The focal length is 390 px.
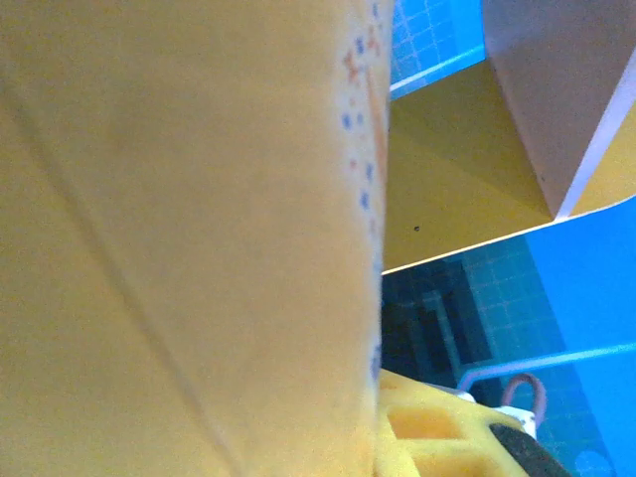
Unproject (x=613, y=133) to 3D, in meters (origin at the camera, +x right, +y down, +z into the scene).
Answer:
(0.163, -0.057, 0.210)

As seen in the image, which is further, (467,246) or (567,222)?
(567,222)

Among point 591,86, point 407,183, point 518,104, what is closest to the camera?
point 591,86

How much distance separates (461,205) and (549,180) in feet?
0.303

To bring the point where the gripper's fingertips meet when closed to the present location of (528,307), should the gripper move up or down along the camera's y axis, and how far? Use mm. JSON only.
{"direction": "down", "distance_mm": 82}

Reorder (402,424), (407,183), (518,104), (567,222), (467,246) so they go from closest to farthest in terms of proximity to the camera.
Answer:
(402,424) < (518,104) < (467,246) < (407,183) < (567,222)

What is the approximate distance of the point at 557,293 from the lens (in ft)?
2.048

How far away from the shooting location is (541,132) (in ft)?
1.024

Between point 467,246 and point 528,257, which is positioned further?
point 528,257

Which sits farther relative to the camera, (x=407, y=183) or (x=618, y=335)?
(x=618, y=335)

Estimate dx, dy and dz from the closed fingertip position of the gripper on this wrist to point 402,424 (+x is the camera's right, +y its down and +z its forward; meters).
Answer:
(0.013, -0.003, -0.028)

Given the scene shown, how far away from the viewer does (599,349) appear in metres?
0.587

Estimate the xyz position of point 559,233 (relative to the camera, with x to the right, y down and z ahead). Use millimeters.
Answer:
(403, -8, 639)

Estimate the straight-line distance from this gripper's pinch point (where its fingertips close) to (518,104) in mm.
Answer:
361

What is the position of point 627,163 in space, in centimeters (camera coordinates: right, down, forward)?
(29.1, -7.0, 36.0)

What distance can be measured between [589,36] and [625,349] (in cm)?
58.1

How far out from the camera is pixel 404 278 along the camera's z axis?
738 millimetres

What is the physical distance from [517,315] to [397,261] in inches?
13.33

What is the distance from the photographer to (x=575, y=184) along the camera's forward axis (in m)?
0.279

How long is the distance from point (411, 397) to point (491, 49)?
0.424 m

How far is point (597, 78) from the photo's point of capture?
0.594 feet

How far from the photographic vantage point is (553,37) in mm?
219

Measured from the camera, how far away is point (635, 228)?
1.949 feet

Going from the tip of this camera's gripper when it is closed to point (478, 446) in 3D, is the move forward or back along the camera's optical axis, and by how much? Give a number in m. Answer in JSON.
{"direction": "back", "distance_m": 0.037}

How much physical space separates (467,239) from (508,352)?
34.0 cm

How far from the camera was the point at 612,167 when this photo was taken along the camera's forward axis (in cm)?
36.4

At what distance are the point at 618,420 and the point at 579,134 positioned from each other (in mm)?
548
